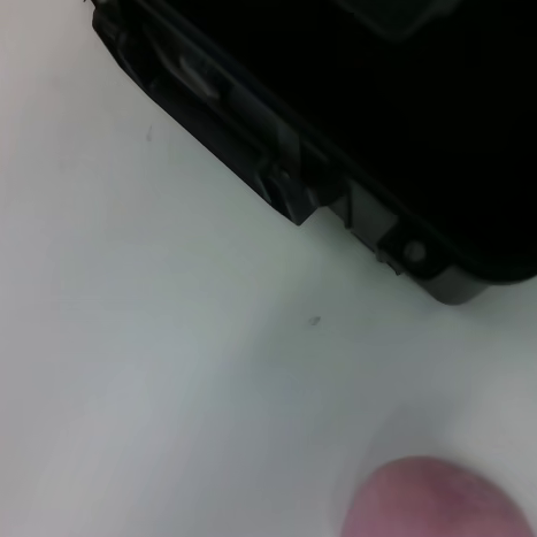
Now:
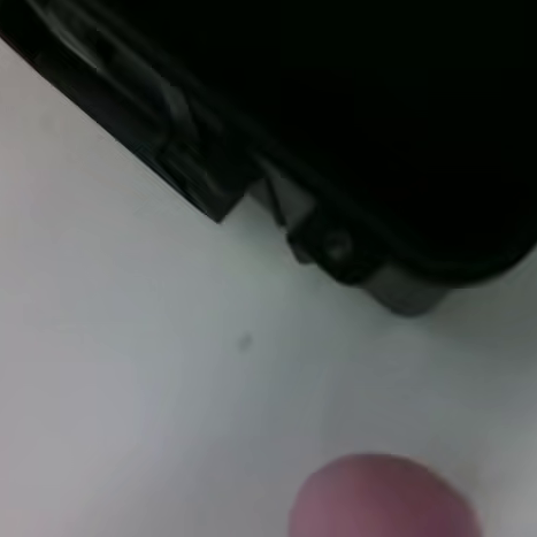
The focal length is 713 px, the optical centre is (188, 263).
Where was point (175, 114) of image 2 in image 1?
[282, 145]
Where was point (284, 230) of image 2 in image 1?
[352, 232]
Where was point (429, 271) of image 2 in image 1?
[482, 273]
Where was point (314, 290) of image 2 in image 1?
[372, 281]
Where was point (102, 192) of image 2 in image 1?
[197, 196]
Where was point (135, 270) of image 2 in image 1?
[223, 261]
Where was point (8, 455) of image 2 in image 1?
[119, 407]
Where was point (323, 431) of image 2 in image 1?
[378, 394]
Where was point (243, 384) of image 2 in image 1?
[312, 355]
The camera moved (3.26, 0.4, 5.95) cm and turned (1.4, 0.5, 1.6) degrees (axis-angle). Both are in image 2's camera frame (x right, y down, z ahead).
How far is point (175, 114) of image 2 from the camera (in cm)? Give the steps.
Same point in image 1: (282, 145)
Lens distortion: small
Without the rotation = (282, 145) rotated by (-1.4, -0.5, -1.6) degrees = (272, 160)
Shift in x = 272 - 175 = 97 px
Pixels from centre = 272 - 188 = 84 px
Depth = (focal length * move right - pixels from centre * move ahead) / shift = (713 * 3.26 - 84 * 5.95) / 97 = (2324.38 - 499.8) / 97 = 1824.58 / 97 = 18.8 cm
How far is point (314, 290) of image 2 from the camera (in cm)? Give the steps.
Same point in image 1: (372, 281)
Lens distortion: small
Without the rotation = (372, 281) rotated by (-1.4, -0.5, -1.6) degrees = (366, 293)
Shift in x = 366 - 314 = 52 px
Pixels from centre = 366 - 188 = 178 px
Depth = (focal length * move right - pixels from centre * move ahead) / shift = (713 * 3.26 - 178 * 5.95) / 52 = (2324.38 - 1059.1) / 52 = 1265.28 / 52 = 24.3 cm
